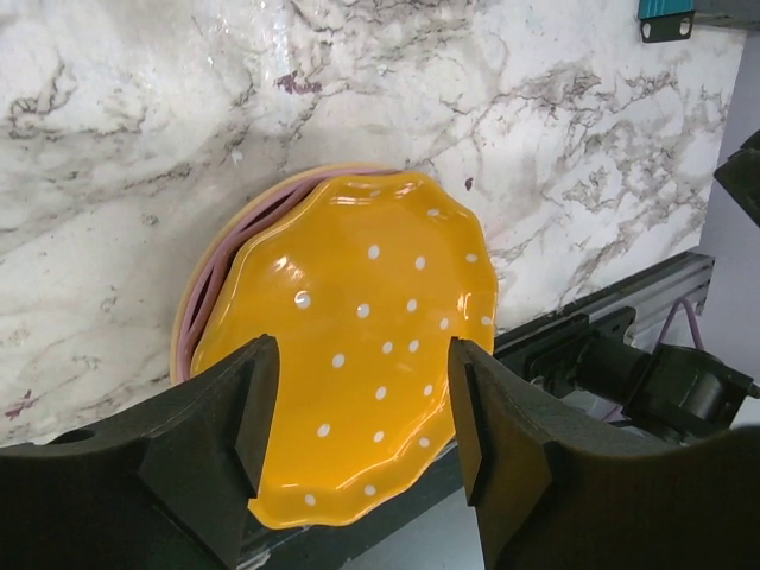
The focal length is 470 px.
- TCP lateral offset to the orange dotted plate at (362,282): Left by 0.004 m.
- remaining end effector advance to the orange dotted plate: 0.080 m.
